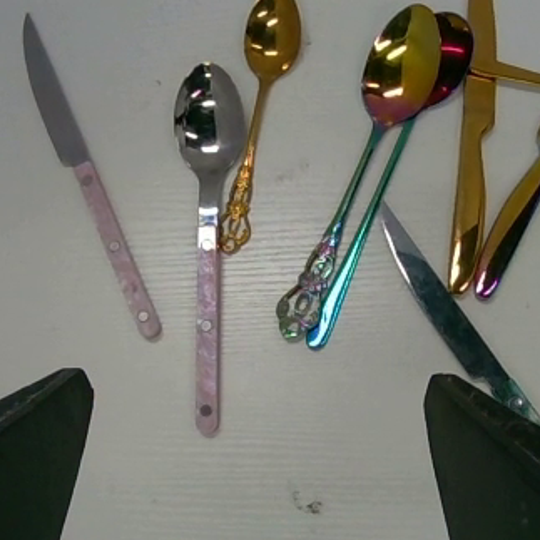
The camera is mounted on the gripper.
Q1. What left-right shift would put the TCP in line with the teal-handled knife at pixel 433,300 (m)?
A1. right: 0.087

Q2. The gold knife at pixel 478,96 right of the gripper?
A2. yes

Q3. How far to the side of the end effector does the rose-gold handle at pixel 144,316 lie (m)?
A3. left: 0.072

Q4. How far off is the gold spoon at pixel 275,24 from the hand's fingertips (m)? Leave out the unit.
A4. 0.298

Q5. I want to know how far the teal-handled knife at pixel 433,300 is from the camera. In m, please. Leave out the unit.
A5. 0.355

